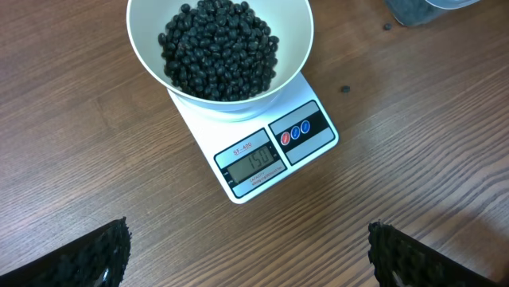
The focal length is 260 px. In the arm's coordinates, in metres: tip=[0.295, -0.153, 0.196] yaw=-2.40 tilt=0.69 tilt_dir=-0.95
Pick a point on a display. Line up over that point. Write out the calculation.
Display: at (258, 159)
Spot straight below the gripper: (235, 214)
Error right in the picture ≈ 0.024 m
Error up in the picture ≈ 0.061 m
Picture right, in the arm's axes = (cos(yaw), sin(yaw)) = (cos(-2.40), sin(-2.40)) = (-0.737, -0.675)
Picture up, in the arm's axes = (-sin(yaw), cos(yaw)) = (0.675, -0.737)
Move = error right · picture right + error up · picture up = 0.024 · (-0.737, -0.675) + 0.061 · (0.675, -0.737) = (0.023, -0.061) m
Target = tip + move = (0.295, -0.153) + (0.023, -0.061) = (0.318, -0.214) m
Distance to move = √(0.023² + (-0.061)²) = 0.065 m
Lined up to begin with (within 0.02 m)? 0.065 ≥ 0.02, so no
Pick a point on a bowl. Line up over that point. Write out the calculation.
Bowl: at (287, 15)
Spot straight below the gripper: (235, 214)
Error right in the picture ≈ 0.048 m
Error up in the picture ≈ 0.207 m
Picture right, in the arm's axes = (cos(yaw), sin(yaw)) = (cos(-2.40), sin(-2.40)) = (-0.737, -0.675)
Picture up, in the arm's axes = (-sin(yaw), cos(yaw)) = (0.675, -0.737)
Move = error right · picture right + error up · picture up = 0.048 · (-0.737, -0.675) + 0.207 · (0.675, -0.737) = (0.104, -0.185) m
Target = tip + move = (0.295, -0.153) + (0.104, -0.185) = (0.399, -0.338) m
Distance to move = √(0.104² + (-0.185)²) = 0.212 m
Lined up to begin with (within 0.02 m)? 0.212 ≥ 0.02, so no
